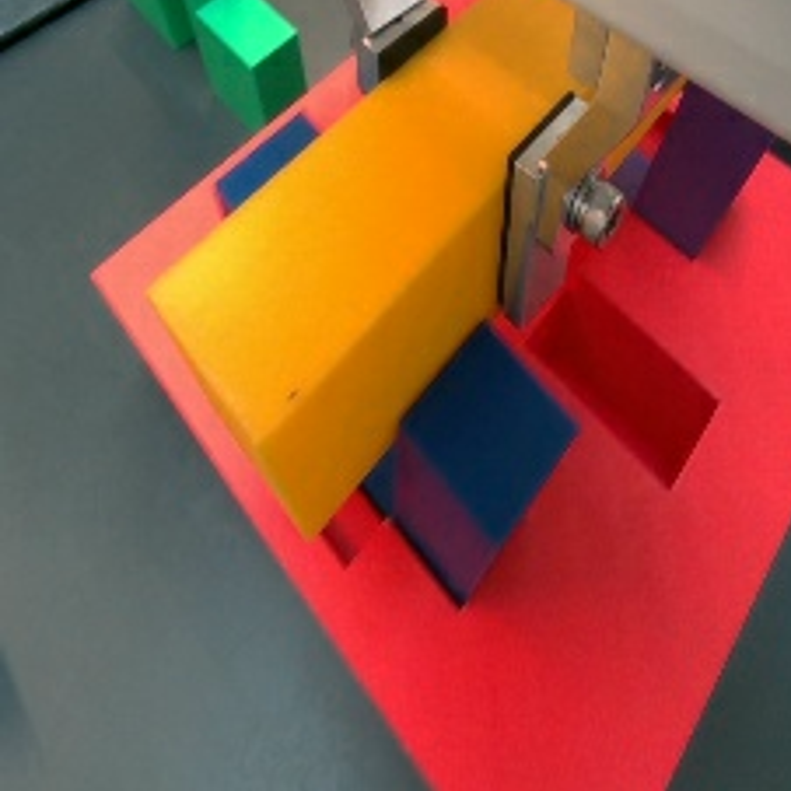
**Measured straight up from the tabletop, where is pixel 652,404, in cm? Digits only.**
3

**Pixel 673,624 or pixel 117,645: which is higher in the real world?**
pixel 673,624

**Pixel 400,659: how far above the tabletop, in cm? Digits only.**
6

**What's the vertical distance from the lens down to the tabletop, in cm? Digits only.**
22

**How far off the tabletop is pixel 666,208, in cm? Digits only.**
6

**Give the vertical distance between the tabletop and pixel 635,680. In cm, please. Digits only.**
6

